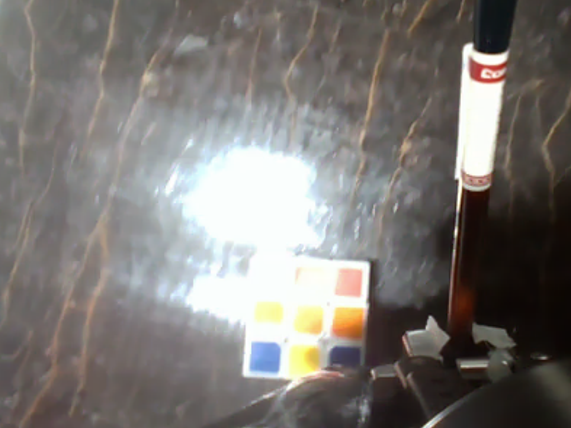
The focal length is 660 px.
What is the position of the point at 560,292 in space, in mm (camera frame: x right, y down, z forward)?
(151, 43, 351)

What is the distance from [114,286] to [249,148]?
0.105 metres

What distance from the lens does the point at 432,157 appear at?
353 millimetres

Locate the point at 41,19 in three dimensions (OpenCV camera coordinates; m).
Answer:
(-0.129, -0.104, 0.363)

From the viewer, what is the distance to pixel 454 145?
35.1 centimetres

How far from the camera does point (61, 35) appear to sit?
1.190 feet

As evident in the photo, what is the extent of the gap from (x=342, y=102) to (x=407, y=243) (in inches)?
3.34

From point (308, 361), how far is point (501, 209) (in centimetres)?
13.3

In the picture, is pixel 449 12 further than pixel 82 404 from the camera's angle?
No

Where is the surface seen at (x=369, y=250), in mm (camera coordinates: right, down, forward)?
(46, 20, 358)

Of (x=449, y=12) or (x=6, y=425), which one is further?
(x=6, y=425)

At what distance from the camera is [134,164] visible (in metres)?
0.364

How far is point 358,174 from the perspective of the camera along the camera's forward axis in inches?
14.02

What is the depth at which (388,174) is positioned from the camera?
0.355m

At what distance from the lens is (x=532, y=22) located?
0.345 meters

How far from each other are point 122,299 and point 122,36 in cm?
14.2

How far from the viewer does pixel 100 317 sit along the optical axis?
369 millimetres

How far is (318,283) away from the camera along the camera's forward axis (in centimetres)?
35.4

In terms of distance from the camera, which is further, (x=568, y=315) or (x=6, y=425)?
(x=6, y=425)

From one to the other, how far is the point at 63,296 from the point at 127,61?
0.132 m

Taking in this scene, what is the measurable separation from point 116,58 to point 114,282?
12.1cm
